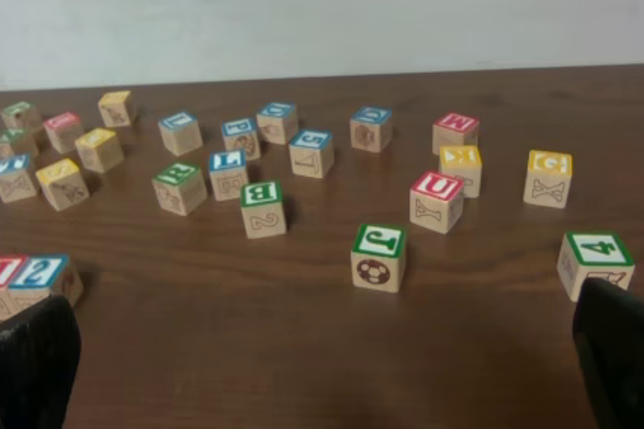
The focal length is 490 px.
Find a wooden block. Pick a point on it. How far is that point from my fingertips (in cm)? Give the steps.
Where the fingertips would meet: at (312, 334), depth ~ 9.5 cm
Wooden block: at (437, 188), depth ~ 35.5 cm
Ahead = object depth - fingertip depth = 35.5 - 9.5 = 26.0 cm
Right of the fingertips ~ 8.9 cm
Down from the fingertips ~ -1.0 cm
Straight-line distance = sqrt(ahead**2 + right**2 + down**2) = sqrt(26.0**2 + 8.9**2 + (-1.0)**2) = 27.5 cm
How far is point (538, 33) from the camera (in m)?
0.568
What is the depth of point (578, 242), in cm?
29.5
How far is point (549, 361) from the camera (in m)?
0.263
